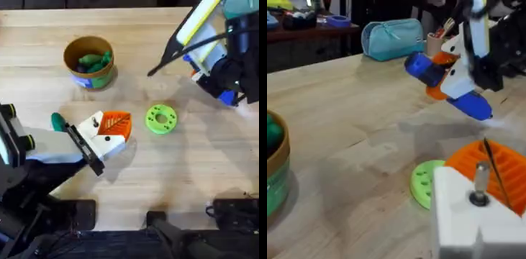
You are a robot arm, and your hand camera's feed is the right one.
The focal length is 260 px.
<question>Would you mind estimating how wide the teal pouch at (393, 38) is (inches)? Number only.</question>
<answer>4</answer>
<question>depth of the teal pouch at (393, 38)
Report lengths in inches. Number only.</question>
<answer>31</answer>
